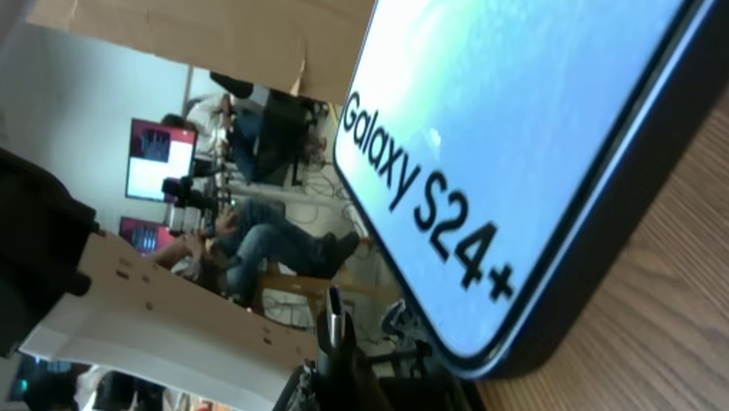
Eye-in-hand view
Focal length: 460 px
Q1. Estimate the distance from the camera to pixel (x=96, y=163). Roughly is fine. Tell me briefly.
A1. Maybe 11 feet.

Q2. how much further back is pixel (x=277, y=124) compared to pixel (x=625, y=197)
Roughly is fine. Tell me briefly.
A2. Roughly 11 feet farther from the camera.

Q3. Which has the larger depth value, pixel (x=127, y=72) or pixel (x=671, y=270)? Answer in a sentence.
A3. Pixel (x=127, y=72) is deeper.

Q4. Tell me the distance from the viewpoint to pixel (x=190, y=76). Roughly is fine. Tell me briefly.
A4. Around 11 feet.

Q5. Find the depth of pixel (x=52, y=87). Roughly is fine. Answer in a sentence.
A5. I'd estimate 11 feet.

